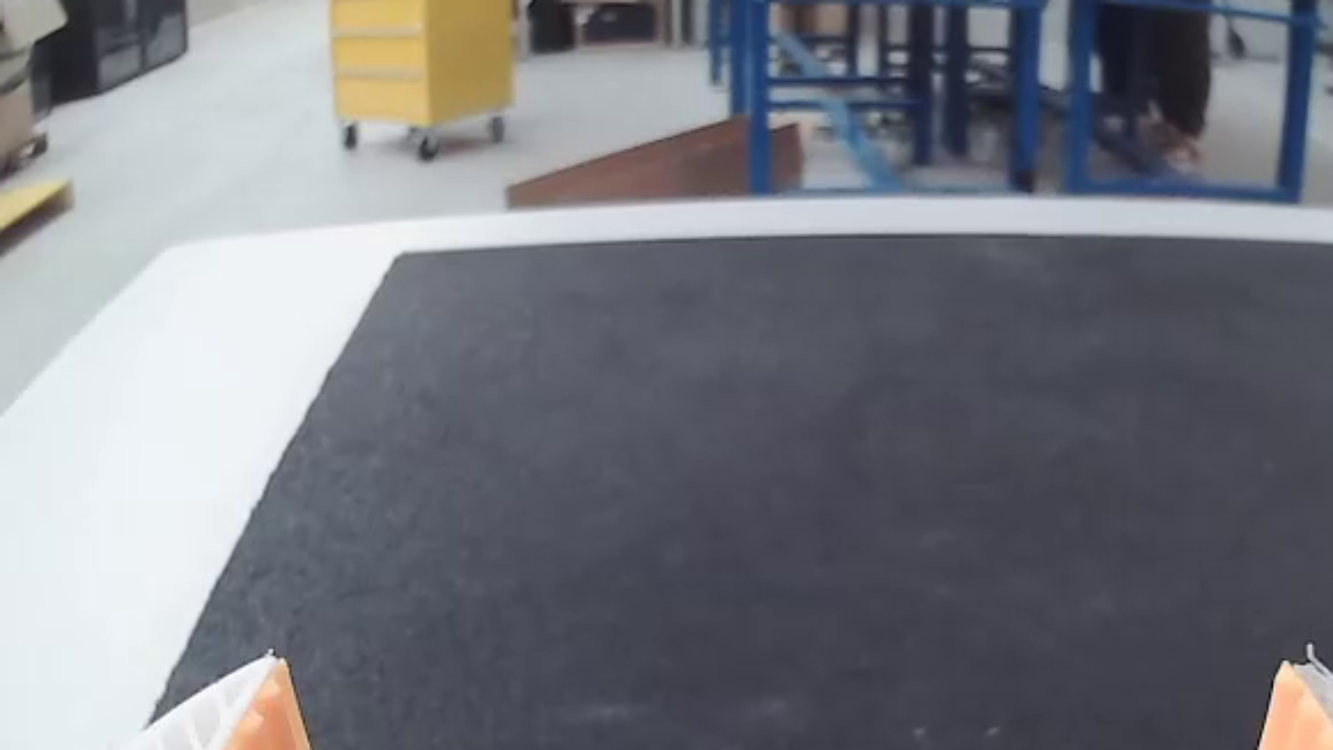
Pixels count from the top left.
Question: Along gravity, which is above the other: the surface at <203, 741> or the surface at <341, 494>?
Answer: The surface at <203, 741>.

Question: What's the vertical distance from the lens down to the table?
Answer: 0.28 m.

